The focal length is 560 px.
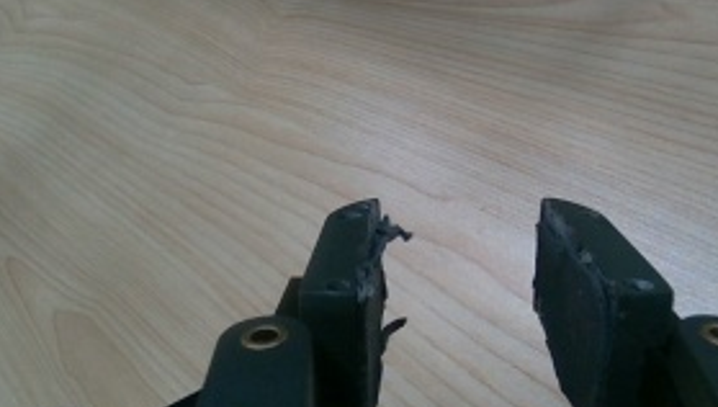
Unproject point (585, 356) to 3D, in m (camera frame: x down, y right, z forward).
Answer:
(0.022, 0.033, 0.078)

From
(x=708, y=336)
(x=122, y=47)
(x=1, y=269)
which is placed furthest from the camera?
(x=122, y=47)

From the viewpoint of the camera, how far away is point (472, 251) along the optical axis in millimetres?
182

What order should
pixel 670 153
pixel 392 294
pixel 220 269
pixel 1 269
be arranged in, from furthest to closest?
pixel 1 269 → pixel 220 269 → pixel 392 294 → pixel 670 153

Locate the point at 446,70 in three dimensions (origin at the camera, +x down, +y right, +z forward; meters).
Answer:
(-0.052, 0.035, 0.219)

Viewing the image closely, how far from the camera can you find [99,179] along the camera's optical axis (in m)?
0.299

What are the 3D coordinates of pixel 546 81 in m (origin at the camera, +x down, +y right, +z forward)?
(-0.044, 0.067, 0.195)

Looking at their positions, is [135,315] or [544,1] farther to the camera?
[135,315]

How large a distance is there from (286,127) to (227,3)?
0.345 feet

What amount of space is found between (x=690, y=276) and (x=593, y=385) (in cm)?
9.3

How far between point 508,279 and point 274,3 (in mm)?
195

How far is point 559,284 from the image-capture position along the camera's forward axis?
0.293ft

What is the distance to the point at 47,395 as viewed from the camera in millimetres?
250

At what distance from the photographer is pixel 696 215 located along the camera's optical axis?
0.153 m

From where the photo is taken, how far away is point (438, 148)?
0.206m

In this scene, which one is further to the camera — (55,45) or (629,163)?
(55,45)

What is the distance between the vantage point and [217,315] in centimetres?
22.4

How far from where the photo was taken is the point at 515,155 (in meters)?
0.189

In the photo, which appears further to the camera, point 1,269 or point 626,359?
point 1,269

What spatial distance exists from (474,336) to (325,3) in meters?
0.178

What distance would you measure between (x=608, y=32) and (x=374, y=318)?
6.22 inches

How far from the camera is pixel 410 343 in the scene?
0.179 m

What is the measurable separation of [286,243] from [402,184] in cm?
5.2
